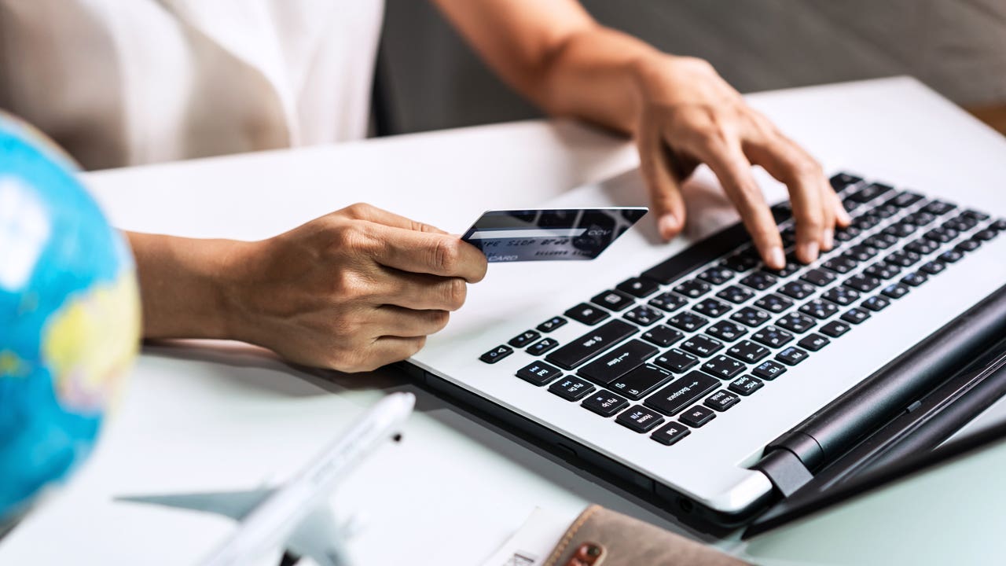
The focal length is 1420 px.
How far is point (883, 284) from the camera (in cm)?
70.7
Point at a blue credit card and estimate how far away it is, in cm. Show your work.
Pixel: (549, 233)
Opposite edges: (463, 239), (644, 215)
Size in the image = √((644 − 463)² + (239 − 215)²) = 183 px
True size ≈ 7.9 cm
Distance = focal length × true size / size in the image = 1420 × 7.9 / 183 = 61.3 cm
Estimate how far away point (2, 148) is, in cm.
41.4
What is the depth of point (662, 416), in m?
0.600
